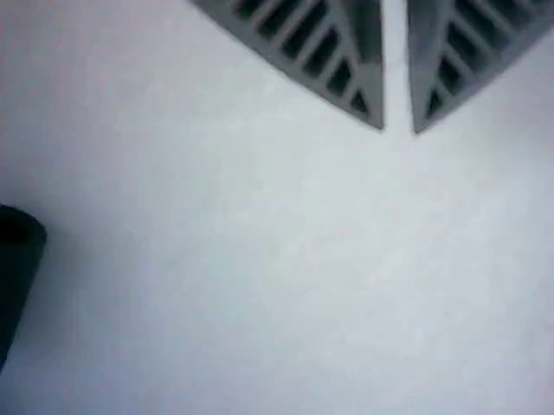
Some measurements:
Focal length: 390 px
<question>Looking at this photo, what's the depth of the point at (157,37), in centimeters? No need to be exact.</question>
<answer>22 cm.</answer>
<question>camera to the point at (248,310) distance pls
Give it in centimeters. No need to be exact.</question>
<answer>17 cm.</answer>
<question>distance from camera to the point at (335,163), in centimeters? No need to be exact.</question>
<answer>20 cm.</answer>
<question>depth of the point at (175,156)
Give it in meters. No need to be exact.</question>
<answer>0.20 m.</answer>
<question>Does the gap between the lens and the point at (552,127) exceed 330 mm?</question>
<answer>No.</answer>
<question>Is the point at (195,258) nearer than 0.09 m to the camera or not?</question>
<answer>No.</answer>
